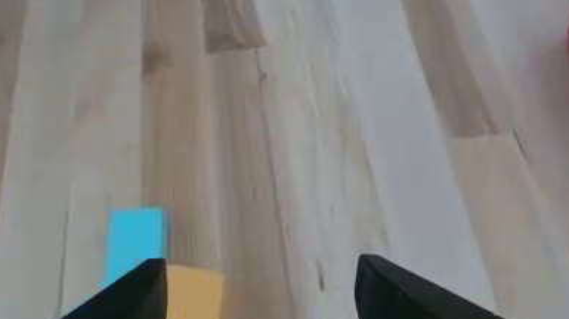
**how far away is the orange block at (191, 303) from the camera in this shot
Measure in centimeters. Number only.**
20.7

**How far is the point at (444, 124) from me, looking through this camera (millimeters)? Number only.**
289

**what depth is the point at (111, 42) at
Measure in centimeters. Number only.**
32.1

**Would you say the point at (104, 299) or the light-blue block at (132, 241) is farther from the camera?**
light-blue block at (132, 241)

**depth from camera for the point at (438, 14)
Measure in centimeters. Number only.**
33.0

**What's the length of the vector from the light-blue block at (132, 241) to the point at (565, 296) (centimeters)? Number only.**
21.3

